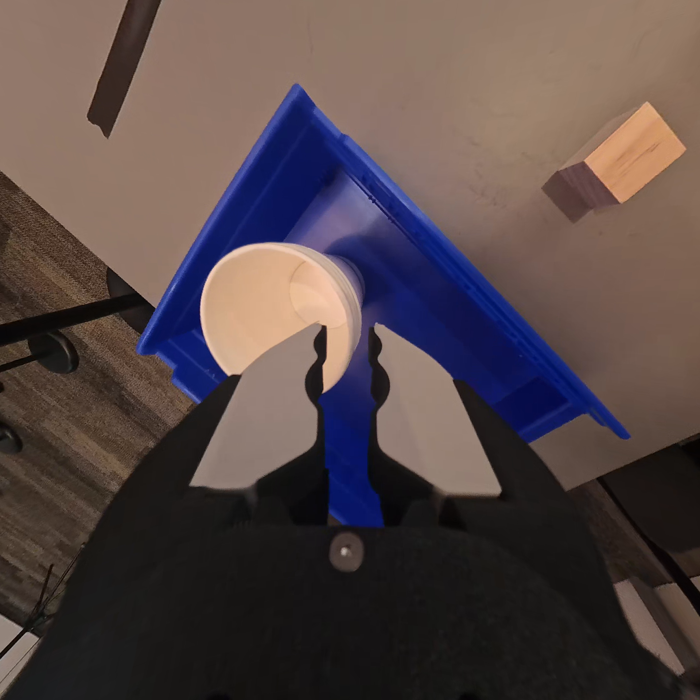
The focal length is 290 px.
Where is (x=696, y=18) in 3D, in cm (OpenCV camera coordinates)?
(21.3, -20.4, 18.1)

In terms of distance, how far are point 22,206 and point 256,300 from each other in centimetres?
165.4

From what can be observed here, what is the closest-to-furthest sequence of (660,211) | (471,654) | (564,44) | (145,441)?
(471,654)
(564,44)
(660,211)
(145,441)

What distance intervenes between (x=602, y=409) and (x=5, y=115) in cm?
56.0

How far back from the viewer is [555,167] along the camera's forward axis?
22.1cm

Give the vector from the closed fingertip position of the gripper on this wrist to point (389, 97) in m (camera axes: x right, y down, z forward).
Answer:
(0.031, -0.182, 0.080)

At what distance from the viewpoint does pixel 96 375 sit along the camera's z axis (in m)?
1.436

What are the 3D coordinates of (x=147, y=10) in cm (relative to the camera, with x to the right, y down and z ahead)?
(-15.8, -26.6, 23.0)

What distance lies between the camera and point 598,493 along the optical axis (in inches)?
46.24

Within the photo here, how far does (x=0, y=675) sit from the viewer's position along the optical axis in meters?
2.490

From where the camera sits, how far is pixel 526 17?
19.4 centimetres

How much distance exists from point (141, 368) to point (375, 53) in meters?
1.542

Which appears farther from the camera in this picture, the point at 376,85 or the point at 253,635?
the point at 376,85

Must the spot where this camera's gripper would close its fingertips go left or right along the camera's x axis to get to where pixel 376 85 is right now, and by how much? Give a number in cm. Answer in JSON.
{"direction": "right", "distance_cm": 2.1}

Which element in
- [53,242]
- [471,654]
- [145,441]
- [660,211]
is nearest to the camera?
[471,654]

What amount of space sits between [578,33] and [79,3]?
37.7cm

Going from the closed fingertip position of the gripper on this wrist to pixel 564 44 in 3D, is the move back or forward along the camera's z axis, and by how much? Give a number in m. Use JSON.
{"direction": "forward", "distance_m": 0.052}

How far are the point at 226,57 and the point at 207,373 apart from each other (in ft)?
0.834

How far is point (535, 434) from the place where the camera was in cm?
25.0

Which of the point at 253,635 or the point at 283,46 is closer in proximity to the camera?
the point at 253,635

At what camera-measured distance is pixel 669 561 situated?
700 millimetres

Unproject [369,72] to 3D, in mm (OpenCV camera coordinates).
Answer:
(14, -208, 220)

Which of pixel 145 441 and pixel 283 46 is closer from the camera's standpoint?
pixel 283 46

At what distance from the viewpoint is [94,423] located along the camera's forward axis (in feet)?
5.169

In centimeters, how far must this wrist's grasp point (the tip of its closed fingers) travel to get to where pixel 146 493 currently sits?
10.1

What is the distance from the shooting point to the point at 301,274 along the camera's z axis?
188 mm

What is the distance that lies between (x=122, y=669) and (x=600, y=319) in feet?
1.096
